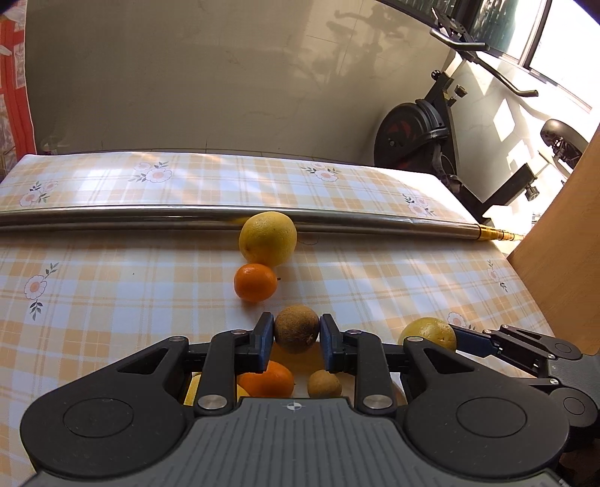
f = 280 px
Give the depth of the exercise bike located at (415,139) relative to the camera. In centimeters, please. approximately 109.5 cm
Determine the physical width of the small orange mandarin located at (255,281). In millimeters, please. approximately 39 mm
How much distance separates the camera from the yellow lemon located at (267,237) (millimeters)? approximately 260 mm
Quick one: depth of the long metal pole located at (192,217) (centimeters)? approximately 28.9 cm
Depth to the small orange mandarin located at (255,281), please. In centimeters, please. approximately 24.4 cm
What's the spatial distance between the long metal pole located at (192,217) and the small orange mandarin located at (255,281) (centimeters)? approximately 10.9 cm
